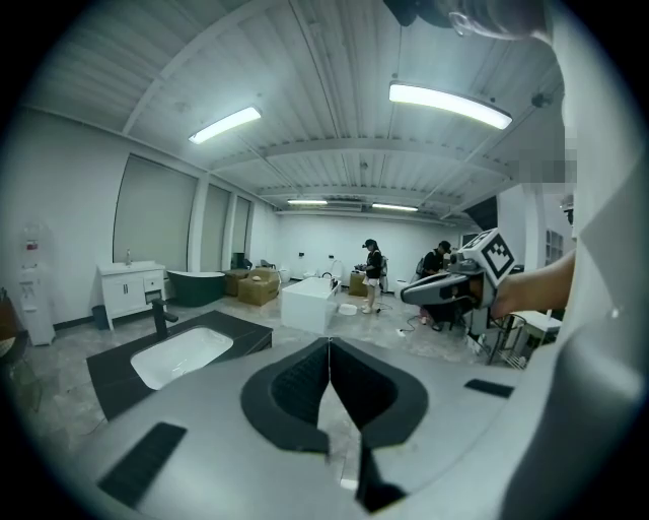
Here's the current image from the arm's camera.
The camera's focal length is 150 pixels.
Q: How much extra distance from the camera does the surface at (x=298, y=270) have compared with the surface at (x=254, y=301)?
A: 2.72 m
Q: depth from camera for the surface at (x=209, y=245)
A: 3.17 m
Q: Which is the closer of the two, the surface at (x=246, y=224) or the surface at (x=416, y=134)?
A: The surface at (x=416, y=134)
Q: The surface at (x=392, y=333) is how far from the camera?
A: 2.31 m
